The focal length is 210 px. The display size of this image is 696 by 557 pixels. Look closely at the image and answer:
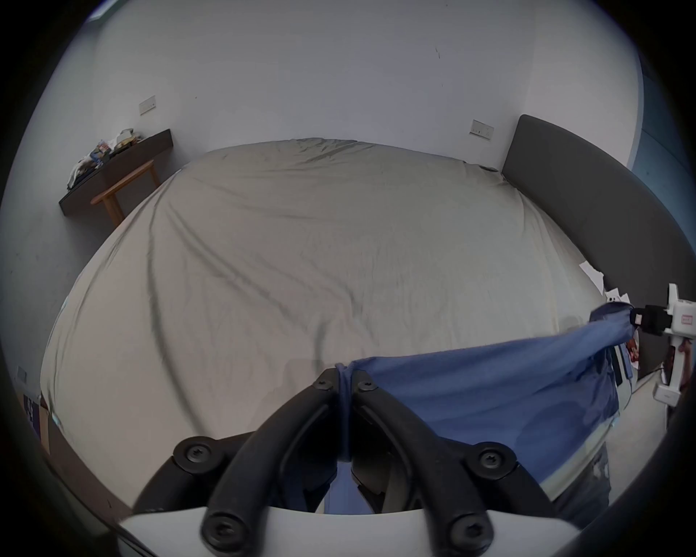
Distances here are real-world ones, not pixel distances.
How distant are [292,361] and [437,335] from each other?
0.206 meters

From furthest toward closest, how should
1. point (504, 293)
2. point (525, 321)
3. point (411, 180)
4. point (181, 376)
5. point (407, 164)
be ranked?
point (407, 164), point (411, 180), point (504, 293), point (525, 321), point (181, 376)

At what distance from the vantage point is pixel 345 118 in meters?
0.924

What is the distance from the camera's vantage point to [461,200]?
0.609 m

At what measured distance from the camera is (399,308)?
307 mm

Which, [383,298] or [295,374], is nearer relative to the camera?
[295,374]

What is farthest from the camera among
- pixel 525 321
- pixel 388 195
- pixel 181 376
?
pixel 388 195

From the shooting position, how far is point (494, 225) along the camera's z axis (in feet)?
1.730

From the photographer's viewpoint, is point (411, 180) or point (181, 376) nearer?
point (181, 376)

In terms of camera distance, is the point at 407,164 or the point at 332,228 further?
the point at 407,164

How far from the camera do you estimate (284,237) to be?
39.7 cm

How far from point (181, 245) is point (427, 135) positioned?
1.310 metres

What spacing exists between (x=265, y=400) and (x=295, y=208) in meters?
0.414

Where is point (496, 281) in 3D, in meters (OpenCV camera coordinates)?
(0.312, 0.003, 0.364)

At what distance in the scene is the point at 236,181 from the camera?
0.587 metres

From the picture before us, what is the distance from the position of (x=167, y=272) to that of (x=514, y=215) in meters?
1.086

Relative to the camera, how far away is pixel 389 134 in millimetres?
994

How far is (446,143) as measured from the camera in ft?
3.295

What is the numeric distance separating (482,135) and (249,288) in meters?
1.518

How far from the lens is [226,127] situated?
34.49 inches

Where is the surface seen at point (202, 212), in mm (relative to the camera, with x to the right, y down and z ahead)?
(-398, -183, 456)

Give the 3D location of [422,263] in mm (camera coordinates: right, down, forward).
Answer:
(142, -31, 378)

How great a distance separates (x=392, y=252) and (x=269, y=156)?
2.534ft
